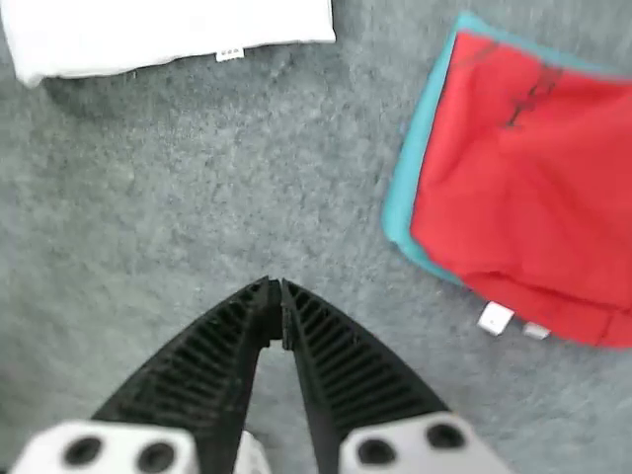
<question>If I'm looking through this camera, how far away is the teal shirt at (x=400, y=201)?
(1) 25.2 cm (2) 80.5 cm (3) 45.0 cm</question>
<answer>1</answer>
<question>What's nearer the camera in this picture, the spot at pixel (x=143, y=396) or the spot at pixel (x=539, y=29)?
(1) the spot at pixel (x=143, y=396) (2) the spot at pixel (x=539, y=29)</question>
<answer>1</answer>
<question>Note to self: check how much farther the spot at pixel (x=550, y=419) is from the camera than the spot at pixel (x=80, y=433).
(1) 22.8 cm (2) 10.9 cm</question>
<answer>1</answer>
<question>Estimate the distance between the camera and the spot at pixel (x=483, y=392).
(1) 137.7 cm (2) 29.5 cm (3) 297.4 cm (4) 63.7 cm</question>
<answer>2</answer>
<question>How far off is the spot at pixel (x=440, y=24) from whoever took this picture?
(1) 57.5 cm (2) 17.6 cm (3) 38.7 cm (4) 26.1 cm</question>
<answer>4</answer>
